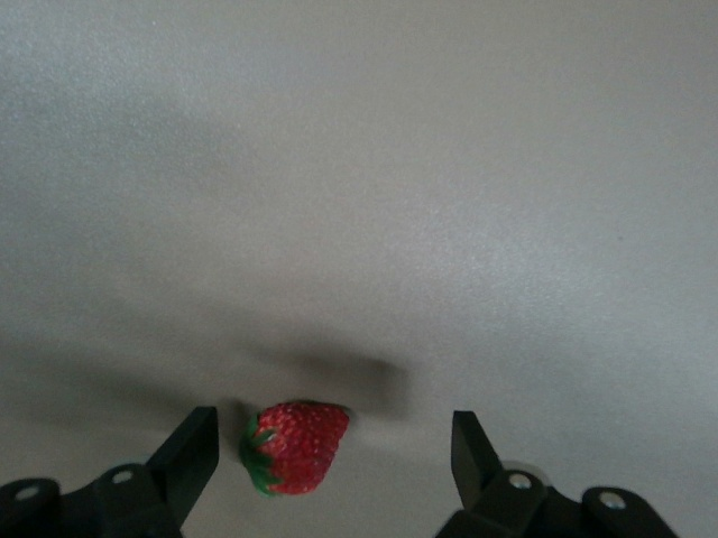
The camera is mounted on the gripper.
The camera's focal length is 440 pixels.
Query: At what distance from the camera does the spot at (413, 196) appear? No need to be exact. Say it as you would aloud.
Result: six inches
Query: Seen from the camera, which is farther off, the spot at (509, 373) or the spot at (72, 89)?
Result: the spot at (509, 373)
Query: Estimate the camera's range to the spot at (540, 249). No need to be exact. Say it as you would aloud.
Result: seven inches
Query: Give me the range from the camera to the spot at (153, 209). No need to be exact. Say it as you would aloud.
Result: six inches
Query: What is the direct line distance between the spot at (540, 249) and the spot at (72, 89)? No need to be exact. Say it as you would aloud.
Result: seven inches
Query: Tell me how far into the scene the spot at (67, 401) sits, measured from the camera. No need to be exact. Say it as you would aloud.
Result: six inches
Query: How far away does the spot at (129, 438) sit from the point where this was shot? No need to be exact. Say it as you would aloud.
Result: six inches
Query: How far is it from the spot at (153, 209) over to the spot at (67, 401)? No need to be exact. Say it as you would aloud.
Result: three inches
